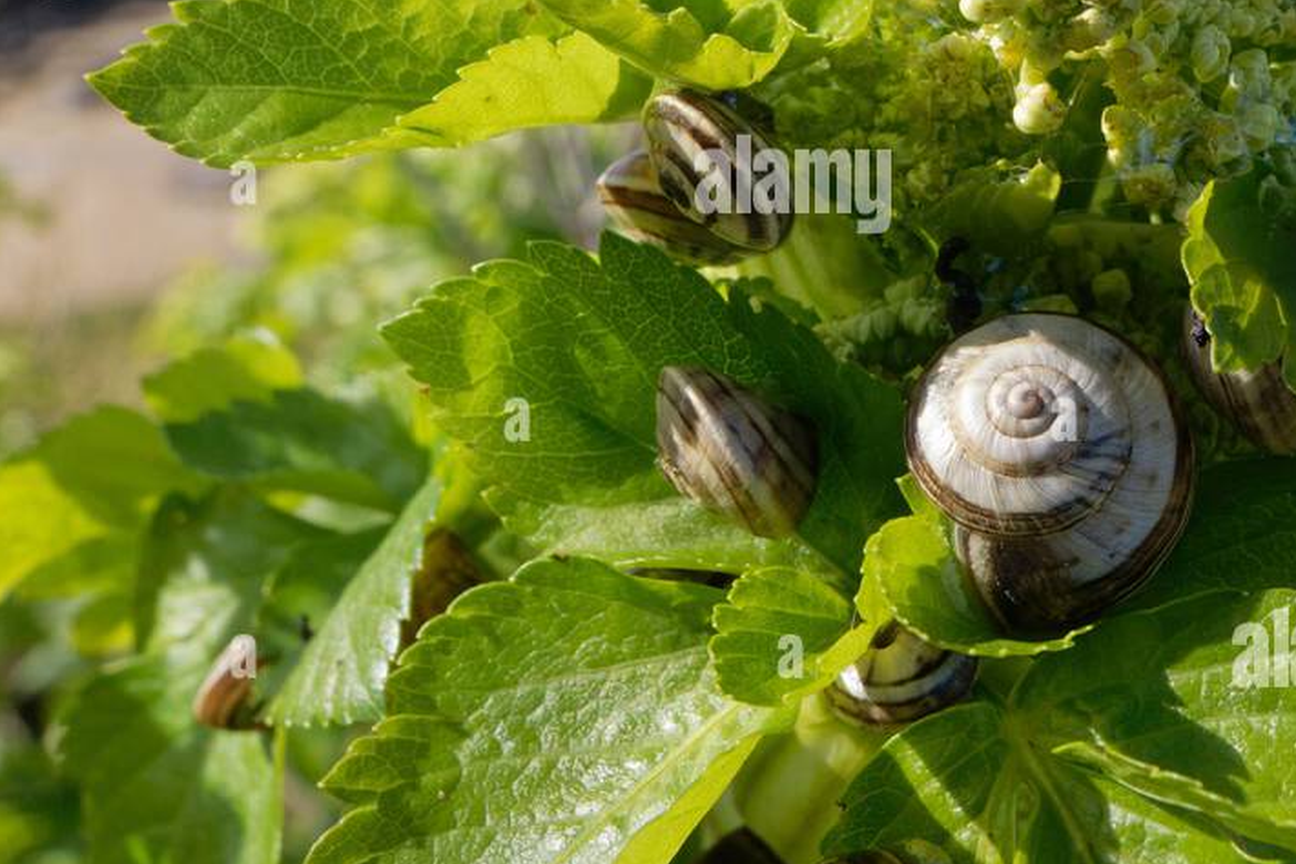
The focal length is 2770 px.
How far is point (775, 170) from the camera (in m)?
0.181
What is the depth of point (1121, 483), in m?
0.171
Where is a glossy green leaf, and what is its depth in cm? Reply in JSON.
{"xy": [496, 826], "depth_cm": 17.6}
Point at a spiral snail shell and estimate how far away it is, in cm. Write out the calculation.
Position in the image: (1050, 465)
Edges: (1005, 316), (1096, 613)
Size in the image = √((1096 - 1005)² + (613 - 316)²) = 311 px
Physical size ≈ 1.9 cm
Depth = focal length × physical size / size in the image = 2770 × 1.9 / 311 = 16.9 cm
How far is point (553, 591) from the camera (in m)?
0.182
